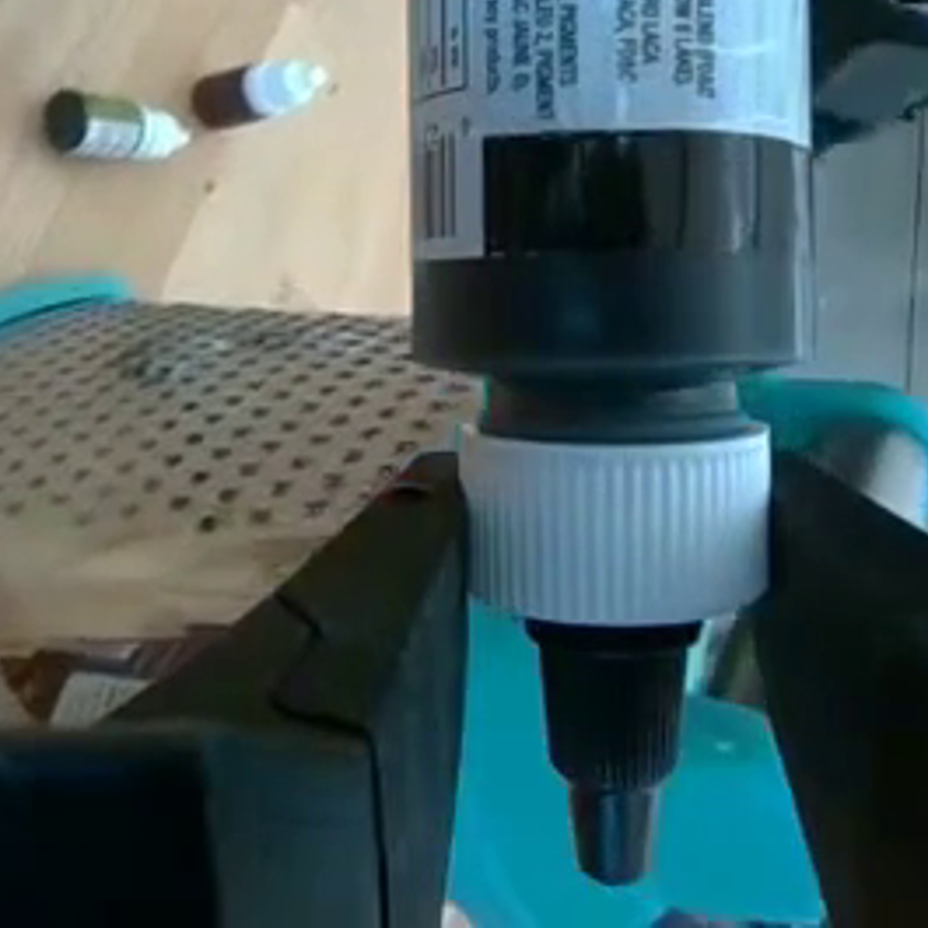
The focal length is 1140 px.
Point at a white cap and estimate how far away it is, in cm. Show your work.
Position in the image: (618, 530)
Edge pixels: (612, 625), (614, 446)
Span in the image = √((614 - 612)² + (625 - 446)²) = 179 px
Actual span ≈ 1.4 cm
Distance = focal length · actual span / span in the image = 1140 · 1.4 / 179 = 8.9 cm
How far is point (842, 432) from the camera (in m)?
0.229
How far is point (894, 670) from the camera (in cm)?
7.0
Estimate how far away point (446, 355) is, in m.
0.094
